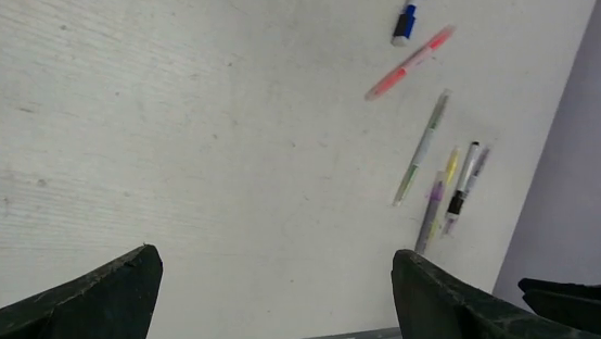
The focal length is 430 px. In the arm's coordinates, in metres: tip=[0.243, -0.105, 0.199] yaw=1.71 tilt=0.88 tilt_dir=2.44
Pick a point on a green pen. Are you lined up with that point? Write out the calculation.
Green pen: pixel (438, 112)
Going straight down, the gripper lands at: (96, 163)
Error right in the image: about 0.399 m
Error up in the image: about 0.003 m
Image right, in the arm's axes = (cos(yaw), sin(yaw)) = (cos(1.71), sin(1.71)) = (-0.139, 0.990)
Image up, in the arm's axes = (-sin(yaw), cos(yaw)) = (-0.990, -0.139)
Move = error right * image right + error up * image up = 0.399 * (-0.139, 0.990) + 0.003 * (-0.990, -0.139) = (-0.058, 0.395) m
Target = tip + move = (0.243, -0.105) + (-0.058, 0.395) = (0.185, 0.290) m
Distance to move = sqrt((-0.058)^2 + 0.395^2) = 0.399 m
Lined up (within 0.02 m)? 0.399 >= 0.02, so no
